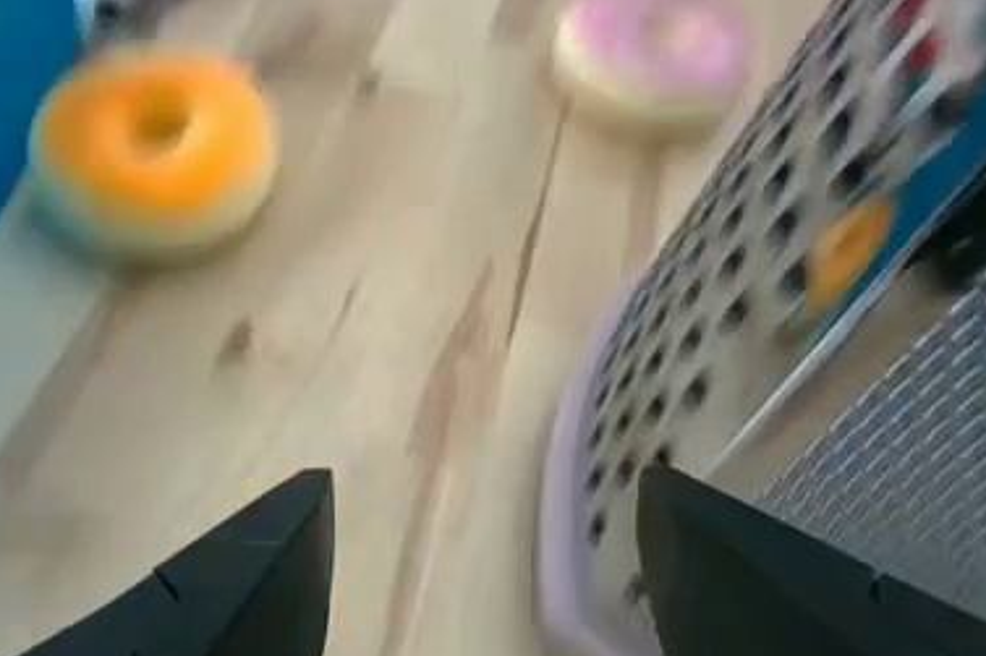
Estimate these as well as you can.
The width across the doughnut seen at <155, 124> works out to 76 mm.
